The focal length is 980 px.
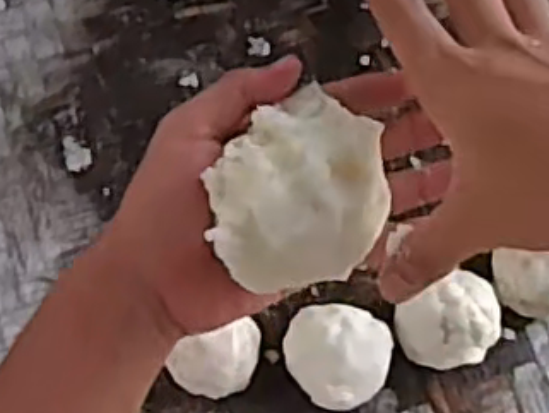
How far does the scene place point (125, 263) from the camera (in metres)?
0.420

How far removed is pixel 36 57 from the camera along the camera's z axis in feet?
2.769

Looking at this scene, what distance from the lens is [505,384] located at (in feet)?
2.657

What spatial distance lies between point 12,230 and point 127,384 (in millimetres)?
401

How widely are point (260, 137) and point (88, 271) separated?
0.315 ft

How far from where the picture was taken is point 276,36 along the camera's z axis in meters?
0.874

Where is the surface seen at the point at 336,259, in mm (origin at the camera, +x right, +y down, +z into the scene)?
(26, 22, 425)

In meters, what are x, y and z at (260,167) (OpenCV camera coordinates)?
(-0.006, -0.016, 0.406)

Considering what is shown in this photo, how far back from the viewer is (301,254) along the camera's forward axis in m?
0.416

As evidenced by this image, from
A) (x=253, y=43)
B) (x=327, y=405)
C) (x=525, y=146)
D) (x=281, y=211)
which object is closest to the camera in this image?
(x=525, y=146)

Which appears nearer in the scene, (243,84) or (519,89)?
(519,89)

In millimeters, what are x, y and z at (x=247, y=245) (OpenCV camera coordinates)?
(-11, 16, 408)

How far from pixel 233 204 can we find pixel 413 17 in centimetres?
10.6

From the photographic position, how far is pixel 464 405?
79.9 cm

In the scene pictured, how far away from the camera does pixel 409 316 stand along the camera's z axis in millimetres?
783

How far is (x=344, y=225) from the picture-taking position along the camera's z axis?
1.368 ft

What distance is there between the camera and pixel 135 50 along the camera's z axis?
0.853 m

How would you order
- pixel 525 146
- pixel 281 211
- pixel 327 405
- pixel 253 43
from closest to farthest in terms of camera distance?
pixel 525 146
pixel 281 211
pixel 327 405
pixel 253 43

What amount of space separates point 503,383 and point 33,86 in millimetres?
464

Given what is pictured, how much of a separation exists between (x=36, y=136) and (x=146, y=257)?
439mm

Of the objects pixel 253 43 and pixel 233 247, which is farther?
pixel 253 43

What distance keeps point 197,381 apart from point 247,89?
36.7 centimetres

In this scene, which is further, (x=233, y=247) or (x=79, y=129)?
(x=79, y=129)
